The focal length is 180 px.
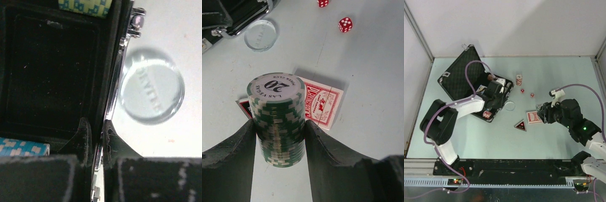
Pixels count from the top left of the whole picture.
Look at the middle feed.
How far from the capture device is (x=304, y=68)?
322 mm

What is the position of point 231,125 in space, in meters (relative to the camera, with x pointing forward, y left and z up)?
(0.315, 0.129, -0.045)

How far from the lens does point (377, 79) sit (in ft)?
1.003

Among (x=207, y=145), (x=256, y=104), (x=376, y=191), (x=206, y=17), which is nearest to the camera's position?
(x=376, y=191)

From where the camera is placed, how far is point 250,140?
0.110 m

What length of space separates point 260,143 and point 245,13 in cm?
27.6

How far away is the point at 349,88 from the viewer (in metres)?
0.308

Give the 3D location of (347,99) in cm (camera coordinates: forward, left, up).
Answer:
(30.4, -7.0, 0.2)

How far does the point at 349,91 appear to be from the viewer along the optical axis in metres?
0.306

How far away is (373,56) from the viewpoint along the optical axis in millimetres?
313

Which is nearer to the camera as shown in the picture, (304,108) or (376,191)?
(376,191)

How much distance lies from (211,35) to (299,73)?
0.587 feet

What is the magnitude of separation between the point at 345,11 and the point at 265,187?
1.098 feet

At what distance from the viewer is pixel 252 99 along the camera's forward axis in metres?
0.113

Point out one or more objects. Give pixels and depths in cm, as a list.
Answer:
- red rectangular card deck [322,103]: 28.8 cm

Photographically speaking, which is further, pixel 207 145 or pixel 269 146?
pixel 207 145

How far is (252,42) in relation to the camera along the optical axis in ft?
1.115

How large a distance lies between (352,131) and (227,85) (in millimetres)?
237
